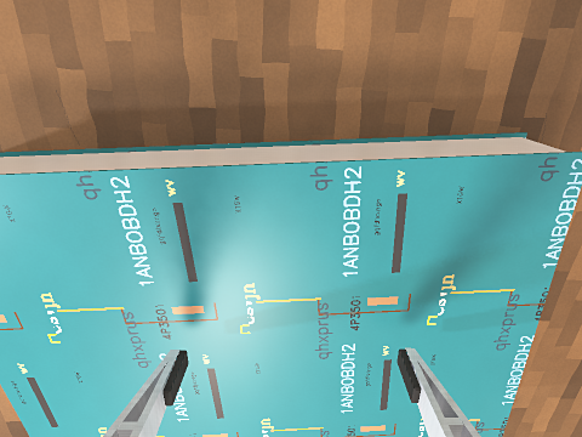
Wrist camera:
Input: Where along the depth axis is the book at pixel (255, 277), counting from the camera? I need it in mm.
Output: about 113 millimeters
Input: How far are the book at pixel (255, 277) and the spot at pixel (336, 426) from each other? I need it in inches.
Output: about 3.2 inches
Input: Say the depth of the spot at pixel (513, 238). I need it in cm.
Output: about 10.6 centimeters
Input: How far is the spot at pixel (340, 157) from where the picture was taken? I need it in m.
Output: about 0.107 meters
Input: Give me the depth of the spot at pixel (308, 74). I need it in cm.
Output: about 11.6 centimeters
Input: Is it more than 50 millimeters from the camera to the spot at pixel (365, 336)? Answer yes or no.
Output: yes
